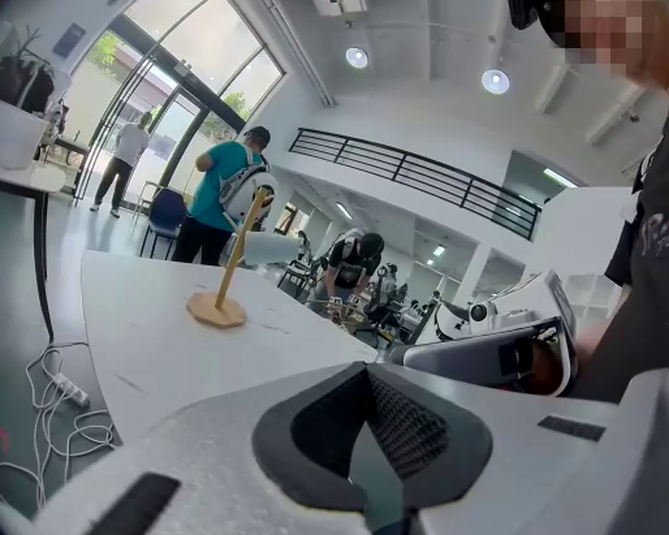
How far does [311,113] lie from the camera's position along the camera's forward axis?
468.3 cm

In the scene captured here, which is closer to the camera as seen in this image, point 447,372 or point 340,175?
point 447,372

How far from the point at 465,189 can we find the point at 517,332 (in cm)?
423.7

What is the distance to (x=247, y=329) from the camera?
0.489 metres

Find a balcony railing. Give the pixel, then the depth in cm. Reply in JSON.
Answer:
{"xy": [405, 176], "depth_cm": 363.6}

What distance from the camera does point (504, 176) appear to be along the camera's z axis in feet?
9.437

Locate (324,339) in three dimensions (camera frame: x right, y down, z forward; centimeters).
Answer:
(-3.6, 23.6, 63.4)

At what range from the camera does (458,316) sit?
214.0 cm

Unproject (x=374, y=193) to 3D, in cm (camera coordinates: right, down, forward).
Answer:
(79.3, -154.5, 386.2)

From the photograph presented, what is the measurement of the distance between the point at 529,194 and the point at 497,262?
5.523ft

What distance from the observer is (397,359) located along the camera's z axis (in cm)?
10.5

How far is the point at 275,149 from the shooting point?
179.96 inches

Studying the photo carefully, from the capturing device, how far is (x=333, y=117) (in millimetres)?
4406

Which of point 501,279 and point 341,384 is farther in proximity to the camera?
point 501,279

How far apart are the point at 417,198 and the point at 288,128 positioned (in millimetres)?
3739

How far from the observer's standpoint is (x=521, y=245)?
2641mm

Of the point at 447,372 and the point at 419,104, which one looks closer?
the point at 447,372

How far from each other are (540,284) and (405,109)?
5.355m
